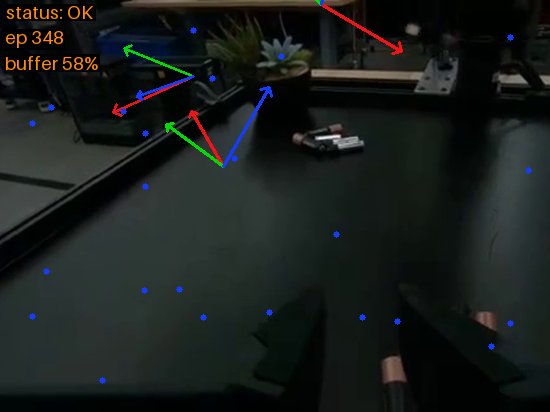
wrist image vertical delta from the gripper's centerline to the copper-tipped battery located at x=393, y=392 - 0.103 meters down
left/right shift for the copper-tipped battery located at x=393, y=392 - 0.029 meters to the right
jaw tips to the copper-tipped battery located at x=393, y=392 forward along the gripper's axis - 0.081 meters
